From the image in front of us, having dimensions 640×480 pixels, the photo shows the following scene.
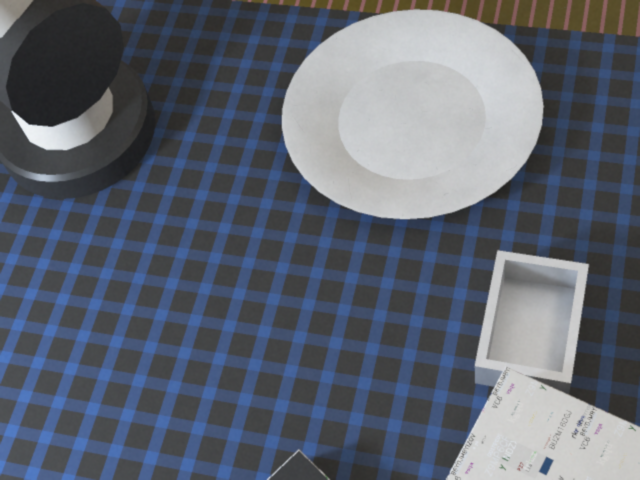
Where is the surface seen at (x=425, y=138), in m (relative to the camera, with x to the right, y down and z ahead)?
(0.090, -0.086, 0.919)

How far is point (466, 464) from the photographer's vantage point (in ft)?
2.327

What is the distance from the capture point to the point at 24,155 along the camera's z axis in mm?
926

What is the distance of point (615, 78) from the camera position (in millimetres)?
930

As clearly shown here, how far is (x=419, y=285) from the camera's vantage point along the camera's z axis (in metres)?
0.853

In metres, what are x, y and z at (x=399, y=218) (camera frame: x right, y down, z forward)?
(0.064, -0.017, 0.865)

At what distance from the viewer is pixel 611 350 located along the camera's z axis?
0.805 meters

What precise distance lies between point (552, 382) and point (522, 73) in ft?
0.949

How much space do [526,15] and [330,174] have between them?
3.974 feet

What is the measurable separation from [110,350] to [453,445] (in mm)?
280

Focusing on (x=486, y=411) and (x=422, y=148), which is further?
(x=422, y=148)

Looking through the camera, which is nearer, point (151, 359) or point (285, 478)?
point (285, 478)

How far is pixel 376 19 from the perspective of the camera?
0.976 meters

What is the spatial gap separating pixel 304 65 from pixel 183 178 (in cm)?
14.7

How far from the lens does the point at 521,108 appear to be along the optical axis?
91.0 centimetres

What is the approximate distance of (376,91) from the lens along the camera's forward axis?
95.1 centimetres

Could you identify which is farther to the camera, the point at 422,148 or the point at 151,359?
the point at 422,148

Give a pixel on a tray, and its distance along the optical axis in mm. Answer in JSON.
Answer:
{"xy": [532, 319], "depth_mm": 822}
